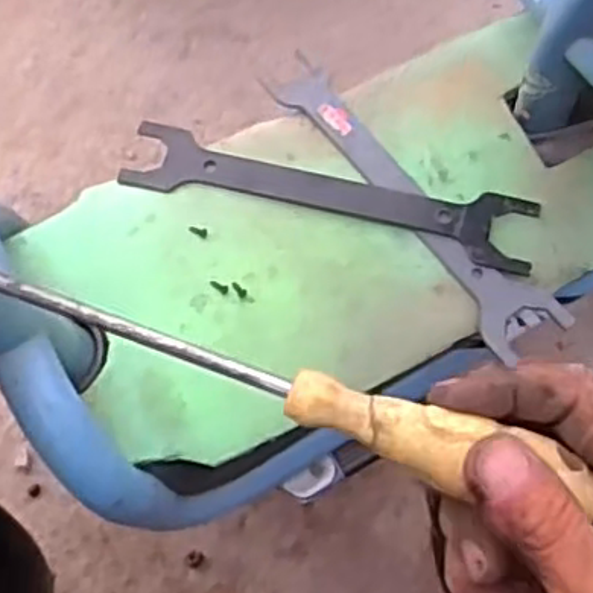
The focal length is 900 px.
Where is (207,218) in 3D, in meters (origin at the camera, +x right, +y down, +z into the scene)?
(-0.071, -0.065, 0.745)

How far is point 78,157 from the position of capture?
122.6 cm

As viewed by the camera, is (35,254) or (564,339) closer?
(35,254)

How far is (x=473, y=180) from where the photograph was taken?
748mm

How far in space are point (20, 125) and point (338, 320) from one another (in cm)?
73.0

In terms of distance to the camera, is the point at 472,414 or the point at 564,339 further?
the point at 564,339

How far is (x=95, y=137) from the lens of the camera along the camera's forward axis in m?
1.238

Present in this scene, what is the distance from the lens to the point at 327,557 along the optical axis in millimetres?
931

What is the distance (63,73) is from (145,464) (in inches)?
31.36

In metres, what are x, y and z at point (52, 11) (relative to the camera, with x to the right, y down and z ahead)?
(-0.359, -0.425, 1.363)

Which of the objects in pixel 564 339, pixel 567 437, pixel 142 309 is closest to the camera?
pixel 567 437

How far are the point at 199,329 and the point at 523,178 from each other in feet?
0.959

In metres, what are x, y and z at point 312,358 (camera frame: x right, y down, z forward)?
(0.013, 0.045, 0.694)

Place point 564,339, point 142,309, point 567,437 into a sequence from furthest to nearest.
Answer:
point 564,339 → point 142,309 → point 567,437

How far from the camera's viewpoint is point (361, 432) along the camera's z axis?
0.287m

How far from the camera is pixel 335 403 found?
287 mm

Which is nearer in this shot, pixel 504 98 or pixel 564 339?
pixel 504 98

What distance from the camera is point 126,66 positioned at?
129.3 cm

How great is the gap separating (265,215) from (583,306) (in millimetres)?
444

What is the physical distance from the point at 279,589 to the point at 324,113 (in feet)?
1.544

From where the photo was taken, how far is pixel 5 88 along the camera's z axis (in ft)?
4.224

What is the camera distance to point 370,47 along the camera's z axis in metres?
1.296

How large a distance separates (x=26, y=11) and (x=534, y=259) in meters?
0.956
